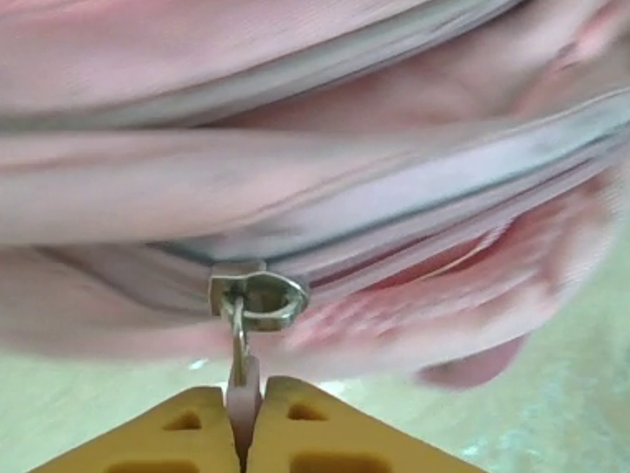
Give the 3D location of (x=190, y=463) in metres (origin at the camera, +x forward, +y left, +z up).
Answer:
(0.073, 0.014, -0.025)

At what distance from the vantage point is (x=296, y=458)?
74 mm

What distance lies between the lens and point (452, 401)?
8.98 inches

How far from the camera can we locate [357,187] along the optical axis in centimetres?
11.0

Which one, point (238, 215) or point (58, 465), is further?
point (238, 215)

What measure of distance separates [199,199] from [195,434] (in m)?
0.039

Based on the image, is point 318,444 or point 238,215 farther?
point 238,215

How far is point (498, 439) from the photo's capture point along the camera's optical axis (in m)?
0.238

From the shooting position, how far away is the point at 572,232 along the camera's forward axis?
0.134m

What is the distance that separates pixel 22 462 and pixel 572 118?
148mm

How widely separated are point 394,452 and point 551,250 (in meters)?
0.072

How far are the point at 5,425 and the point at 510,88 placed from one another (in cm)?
14.2

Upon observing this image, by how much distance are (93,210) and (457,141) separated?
6.4 centimetres

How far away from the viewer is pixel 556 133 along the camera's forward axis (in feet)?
0.412

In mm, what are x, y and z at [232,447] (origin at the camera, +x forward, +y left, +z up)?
(75, 9, -24)

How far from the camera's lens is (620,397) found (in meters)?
0.271

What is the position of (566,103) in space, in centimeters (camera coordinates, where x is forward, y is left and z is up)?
(12.9, -4.8, 2.6)

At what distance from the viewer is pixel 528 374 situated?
0.246 m

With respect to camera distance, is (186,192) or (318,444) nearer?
(318,444)

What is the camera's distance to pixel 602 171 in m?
0.137

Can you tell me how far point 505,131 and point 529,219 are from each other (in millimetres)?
22
